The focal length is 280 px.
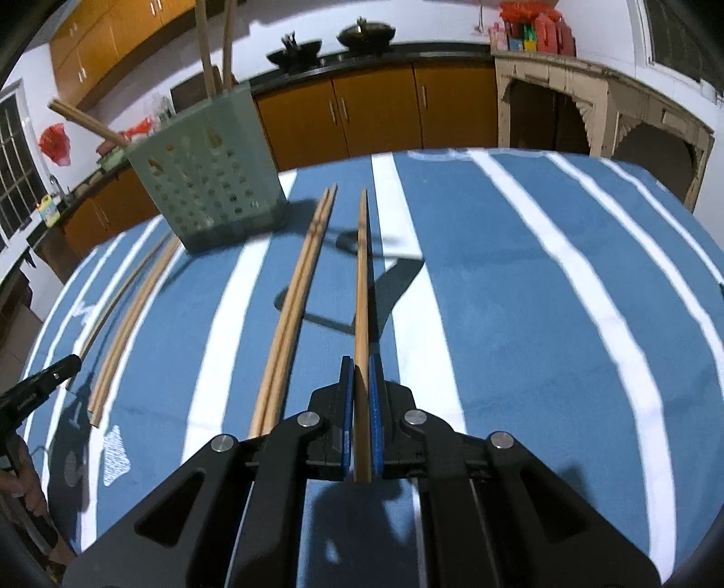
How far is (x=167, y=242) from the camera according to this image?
1.013ft

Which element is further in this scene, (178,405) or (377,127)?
(377,127)

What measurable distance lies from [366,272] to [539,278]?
0.401ft

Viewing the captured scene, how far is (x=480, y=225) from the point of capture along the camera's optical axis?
215mm

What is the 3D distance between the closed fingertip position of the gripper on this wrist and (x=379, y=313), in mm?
50

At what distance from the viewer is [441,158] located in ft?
1.048

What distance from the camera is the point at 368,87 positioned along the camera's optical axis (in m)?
1.031

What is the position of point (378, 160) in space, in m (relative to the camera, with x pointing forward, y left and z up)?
(0.339, -0.023, 0.176)

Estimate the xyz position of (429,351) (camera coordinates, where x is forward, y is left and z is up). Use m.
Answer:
(0.148, -0.037, -0.032)

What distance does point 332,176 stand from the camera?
1.066ft

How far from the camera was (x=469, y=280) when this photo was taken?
0.177 m

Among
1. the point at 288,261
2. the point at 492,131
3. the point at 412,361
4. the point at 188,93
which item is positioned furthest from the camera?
the point at 188,93

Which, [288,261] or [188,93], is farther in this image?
[188,93]

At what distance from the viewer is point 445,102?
1.068 metres

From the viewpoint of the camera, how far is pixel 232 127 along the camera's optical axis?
0.179 m

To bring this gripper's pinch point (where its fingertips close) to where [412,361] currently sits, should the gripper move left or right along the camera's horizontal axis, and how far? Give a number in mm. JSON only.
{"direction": "right", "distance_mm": 26}

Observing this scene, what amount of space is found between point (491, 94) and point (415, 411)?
58.93 inches

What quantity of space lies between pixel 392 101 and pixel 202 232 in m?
1.218

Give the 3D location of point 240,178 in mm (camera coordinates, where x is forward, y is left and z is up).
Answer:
(219, 108, 103)

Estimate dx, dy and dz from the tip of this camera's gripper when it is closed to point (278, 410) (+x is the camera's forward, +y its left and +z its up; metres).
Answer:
(0.005, 0.045, -0.025)

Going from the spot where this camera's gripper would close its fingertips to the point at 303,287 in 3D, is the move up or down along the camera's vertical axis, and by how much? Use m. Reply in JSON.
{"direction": "up", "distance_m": 0.041}

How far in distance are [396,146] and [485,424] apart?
141.2 cm

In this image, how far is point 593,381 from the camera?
0.361ft

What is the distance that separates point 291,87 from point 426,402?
54.75 inches

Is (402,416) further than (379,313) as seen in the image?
No

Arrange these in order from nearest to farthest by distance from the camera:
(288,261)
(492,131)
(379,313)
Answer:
(379,313) → (288,261) → (492,131)

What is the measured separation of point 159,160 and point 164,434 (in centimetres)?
22.8
